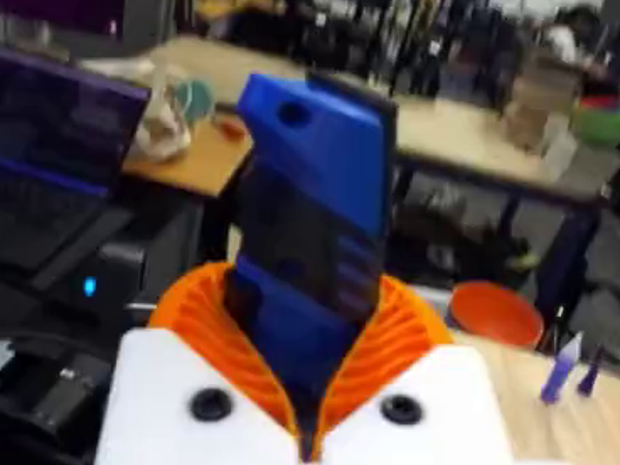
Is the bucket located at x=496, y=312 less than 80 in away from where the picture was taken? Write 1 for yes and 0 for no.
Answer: 1
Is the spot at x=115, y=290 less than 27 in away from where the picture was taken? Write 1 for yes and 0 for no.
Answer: 0
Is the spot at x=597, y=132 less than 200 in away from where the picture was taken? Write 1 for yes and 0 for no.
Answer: 1
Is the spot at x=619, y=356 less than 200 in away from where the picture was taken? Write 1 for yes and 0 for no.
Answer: 1
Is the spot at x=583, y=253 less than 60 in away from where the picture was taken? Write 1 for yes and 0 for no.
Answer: 0
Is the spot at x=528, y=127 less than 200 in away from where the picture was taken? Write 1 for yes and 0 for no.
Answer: 1
